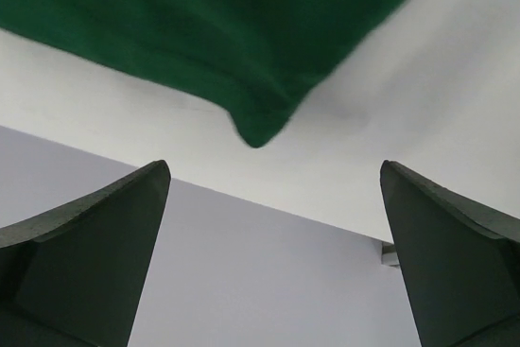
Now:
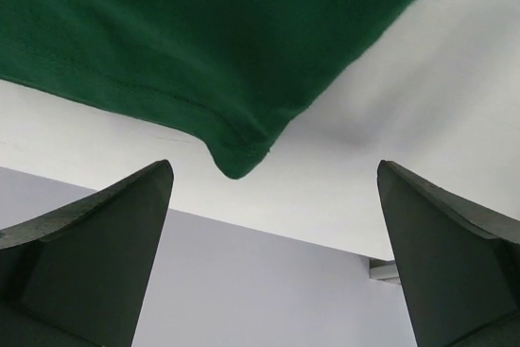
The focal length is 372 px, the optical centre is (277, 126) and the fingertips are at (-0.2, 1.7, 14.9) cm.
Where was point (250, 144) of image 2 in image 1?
[270, 112]
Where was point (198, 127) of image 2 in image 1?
[221, 94]
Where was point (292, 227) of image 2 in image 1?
[305, 205]
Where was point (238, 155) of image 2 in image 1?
[259, 123]
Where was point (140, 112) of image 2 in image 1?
[165, 78]
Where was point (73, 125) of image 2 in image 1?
[99, 91]
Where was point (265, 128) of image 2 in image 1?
[287, 93]
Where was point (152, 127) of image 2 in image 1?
[176, 94]
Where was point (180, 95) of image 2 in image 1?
[204, 60]
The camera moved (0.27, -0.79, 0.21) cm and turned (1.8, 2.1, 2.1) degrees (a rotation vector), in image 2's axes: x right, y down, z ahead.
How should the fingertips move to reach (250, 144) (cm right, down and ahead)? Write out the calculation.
In image 1: (270, 112)
Lens distortion: small
With the camera's turn undone = (270, 112) rotated by (-1.8, -2.1, -2.1) degrees = (256, 124)
Disparity in y = 124 - 144 = -20 px
Pixels from centre = 124 - 126 = -2 px
Depth = (focal length * move down - pixels from centre * move ahead) / disparity = (372 * (-0.79) - (-2) * 0.21) / (-20) = (-293.88 - (-0.42)) / (-20) = -293.46 / (-20) = 14.7 cm
Right of the camera = (x - centre x) * depth / focal length = (250 - 277) * 14.7 / 372 = -1.1 cm
Down from the camera = (y - centre y) * depth / focal length = (144 - 126) * 14.7 / 372 = 0.7 cm
Offset = (right, down, depth) - fingertips = (-1.1, 0.7, 14.7) - (-0.2, 1.7, 14.9) = (-0.9, -1.0, -0.2) cm
Between the fingers? maybe
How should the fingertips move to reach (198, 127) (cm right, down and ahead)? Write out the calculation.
In image 1: (221, 94)
Lens distortion: small
With the camera's turn undone = (221, 94) rotated by (-1.8, -2.1, -2.1) degrees = (206, 108)
Disparity in y = 108 - 127 = -19 px
Pixels from centre = 108 - 126 = -18 px
Depth = (focal length * move down - pixels from centre * move ahead) / disparity = (372 * (-0.79) - (-18) * 0.21) / (-19) = (-293.88 - (-3.78)) / (-19) = -290.1 / (-19) = 15.3 cm
Right of the camera = (x - centre x) * depth / focal length = (198 - 277) * 15.3 / 372 = -3.2 cm
Down from the camera = (y - centre y) * depth / focal length = (127 - 126) * 15.3 / 372 = 0.0 cm
Offset = (right, down, depth) - fingertips = (-3.2, 0.0, 15.3) - (-0.2, 1.7, 14.9) = (-3.0, -1.7, 0.4) cm
Between the fingers? no
